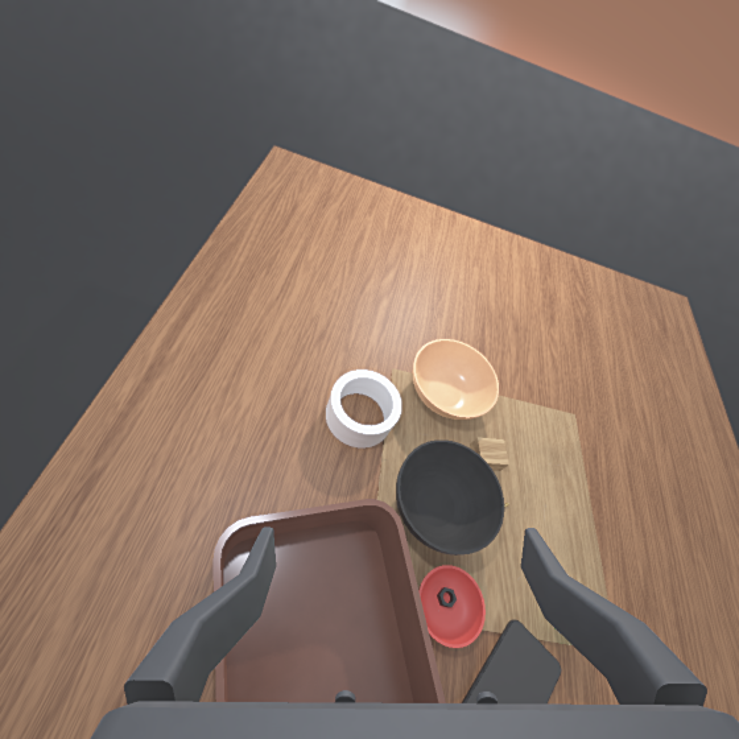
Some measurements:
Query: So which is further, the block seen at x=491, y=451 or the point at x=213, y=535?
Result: the block seen at x=491, y=451
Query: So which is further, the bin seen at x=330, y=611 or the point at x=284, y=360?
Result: the point at x=284, y=360
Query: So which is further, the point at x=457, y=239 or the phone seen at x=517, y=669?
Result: the point at x=457, y=239
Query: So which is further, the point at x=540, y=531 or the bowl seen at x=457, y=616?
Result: the point at x=540, y=531
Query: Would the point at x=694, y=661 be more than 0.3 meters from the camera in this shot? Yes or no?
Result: yes
